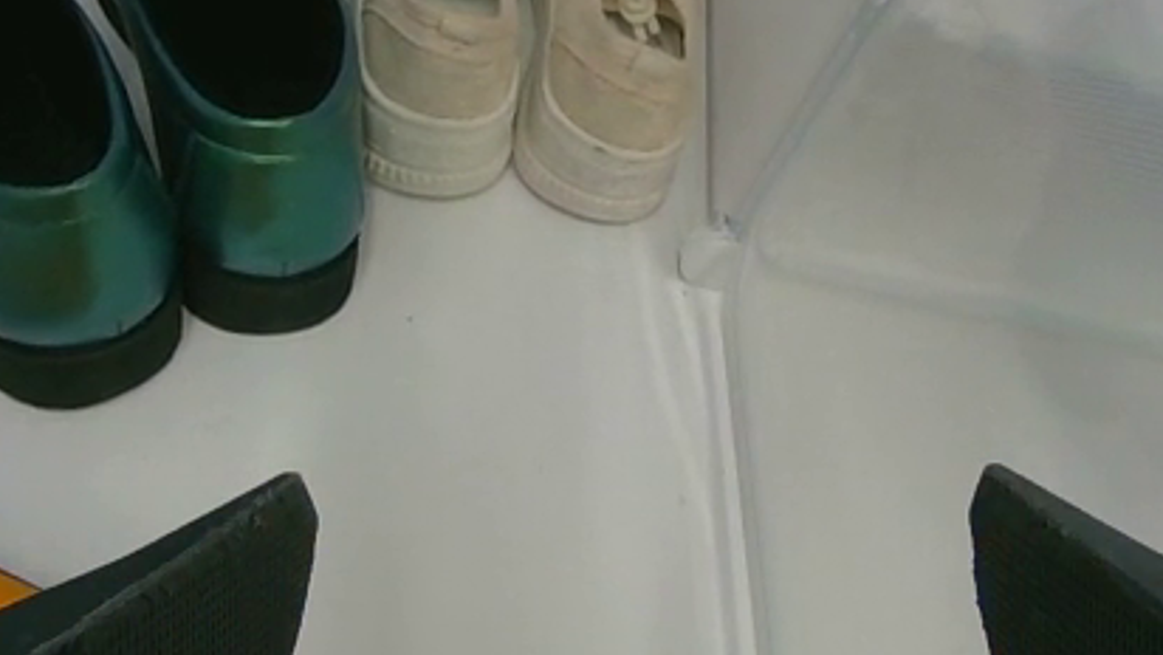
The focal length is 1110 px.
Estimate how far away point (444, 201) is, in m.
0.50
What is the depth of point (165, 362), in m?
0.42
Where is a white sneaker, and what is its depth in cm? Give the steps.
Location: (613, 97)
Edge pixels: (541, 17), (704, 29)
Span in the image = sqrt((704 - 541)^2 + (29 - 17)^2) = 163 px
Actual span: about 7.8 cm
Depth = focal length * actual span / span in the image = 1110 * 7.8 / 163 = 53.1 cm
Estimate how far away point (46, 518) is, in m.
0.38
